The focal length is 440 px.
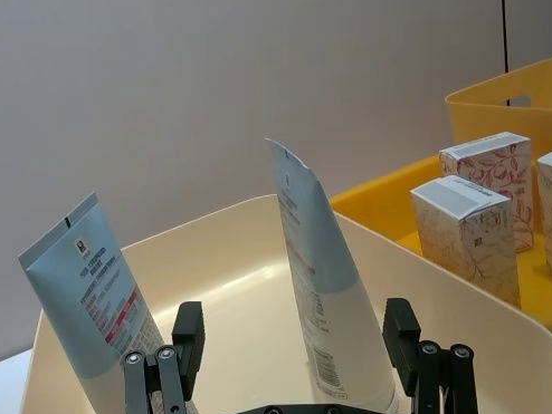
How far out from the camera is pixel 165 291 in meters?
0.44

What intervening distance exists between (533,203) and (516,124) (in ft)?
0.23

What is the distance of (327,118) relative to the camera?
50.8cm

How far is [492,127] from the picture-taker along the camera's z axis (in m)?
0.42

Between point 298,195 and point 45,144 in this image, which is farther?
point 45,144

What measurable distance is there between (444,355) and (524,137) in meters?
0.27

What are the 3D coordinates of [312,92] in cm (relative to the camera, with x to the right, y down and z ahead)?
(4.0, -12.6, 49.2)

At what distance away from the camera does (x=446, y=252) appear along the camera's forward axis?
0.951ft

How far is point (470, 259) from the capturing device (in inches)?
10.67

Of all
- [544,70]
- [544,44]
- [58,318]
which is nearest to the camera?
[58,318]

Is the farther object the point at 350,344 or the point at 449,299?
the point at 449,299

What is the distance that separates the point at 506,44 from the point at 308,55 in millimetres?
279

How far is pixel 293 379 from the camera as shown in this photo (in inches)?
12.32

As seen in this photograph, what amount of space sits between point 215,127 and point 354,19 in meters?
0.19

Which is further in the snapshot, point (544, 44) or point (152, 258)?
point (544, 44)

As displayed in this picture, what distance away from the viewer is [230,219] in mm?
450

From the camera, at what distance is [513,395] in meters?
0.22

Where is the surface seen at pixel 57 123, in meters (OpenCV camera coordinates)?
(-0.201, -0.077, 0.409)

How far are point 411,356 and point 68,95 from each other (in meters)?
0.38

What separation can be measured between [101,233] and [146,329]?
0.182 ft

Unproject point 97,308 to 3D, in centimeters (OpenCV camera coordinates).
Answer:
(-8.0, 4.6, 19.6)

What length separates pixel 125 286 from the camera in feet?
0.74

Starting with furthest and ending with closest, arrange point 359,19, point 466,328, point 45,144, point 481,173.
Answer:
point 359,19 > point 45,144 > point 481,173 > point 466,328
